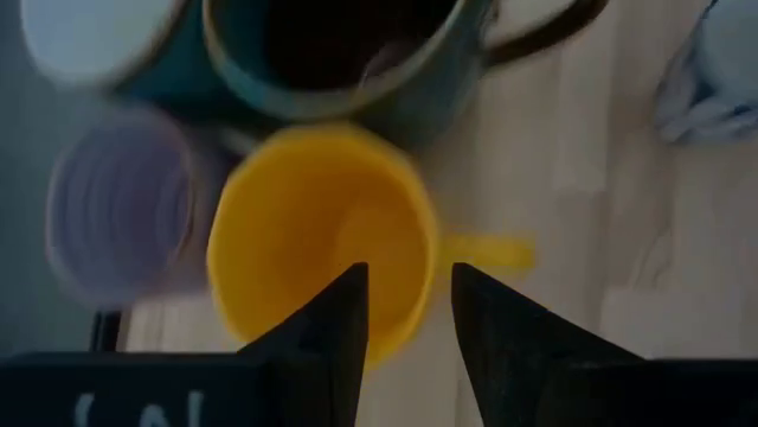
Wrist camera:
If the goal is to get the ribbed lavender mug at (137, 182) nearer the photo's vertical midline, should I tap its right or left side? left
To push the ribbed lavender mug at (137, 182) closer to the blue mug at (400, 95), which way in the camera image should the gripper shove it, right or left? right
If the picture were mirrored top-to-bottom, would the ribbed lavender mug at (137, 182) then sit nearer the bottom edge than the blue mug at (400, 95)? no
